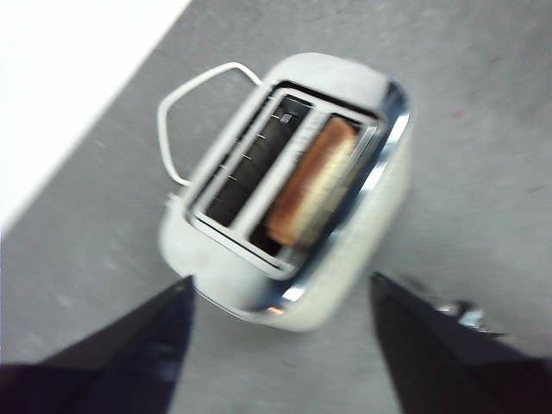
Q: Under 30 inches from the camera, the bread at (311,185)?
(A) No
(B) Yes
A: B
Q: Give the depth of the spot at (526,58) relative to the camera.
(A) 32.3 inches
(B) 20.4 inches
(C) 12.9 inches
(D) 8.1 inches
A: B
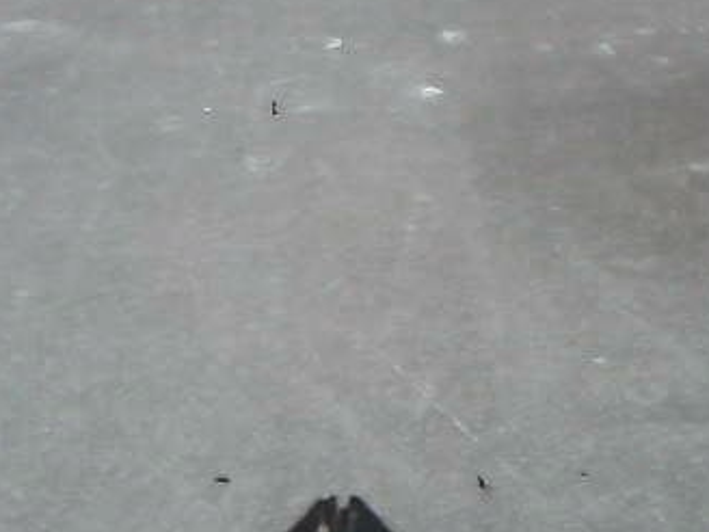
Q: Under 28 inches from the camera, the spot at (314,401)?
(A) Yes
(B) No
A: A
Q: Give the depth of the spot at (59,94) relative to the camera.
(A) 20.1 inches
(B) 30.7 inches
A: A
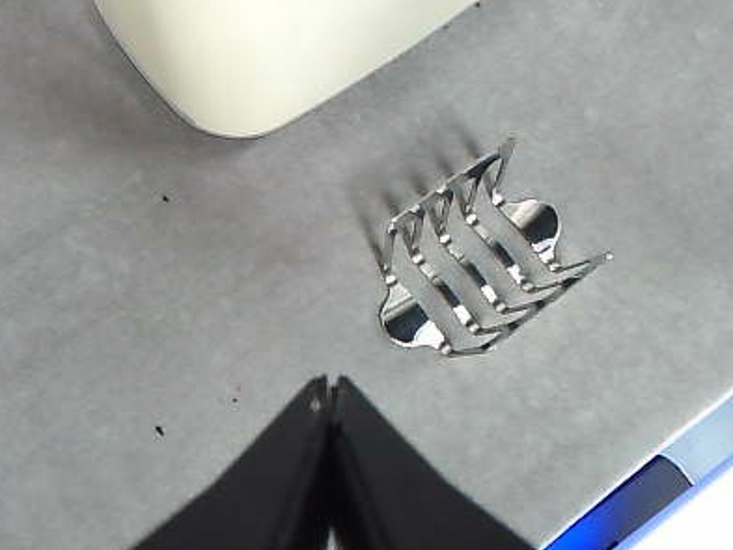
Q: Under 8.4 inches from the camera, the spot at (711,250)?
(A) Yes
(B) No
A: B
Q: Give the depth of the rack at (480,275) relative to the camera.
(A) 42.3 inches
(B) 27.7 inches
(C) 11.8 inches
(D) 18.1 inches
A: D
